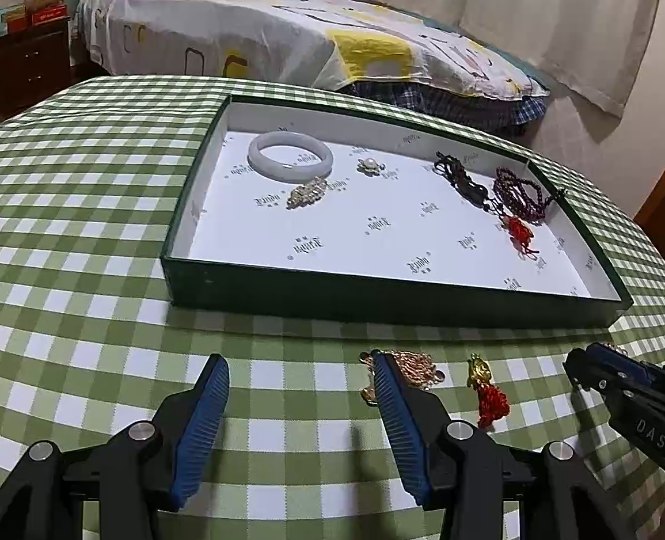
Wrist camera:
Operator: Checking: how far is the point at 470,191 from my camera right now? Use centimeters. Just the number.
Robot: 30.6
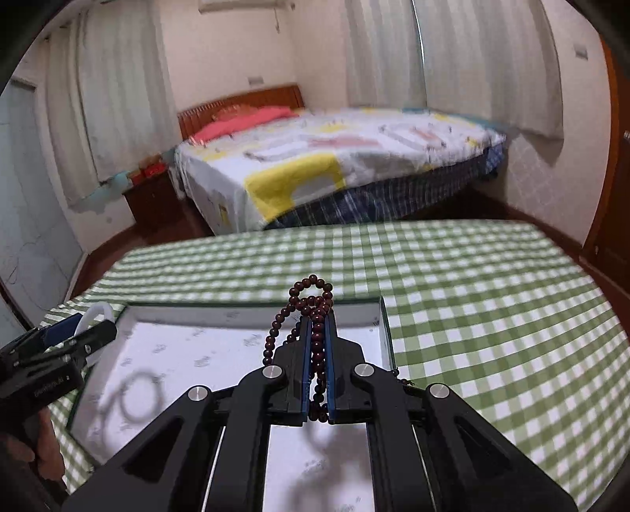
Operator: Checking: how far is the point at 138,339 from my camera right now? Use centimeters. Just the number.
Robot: 24.6
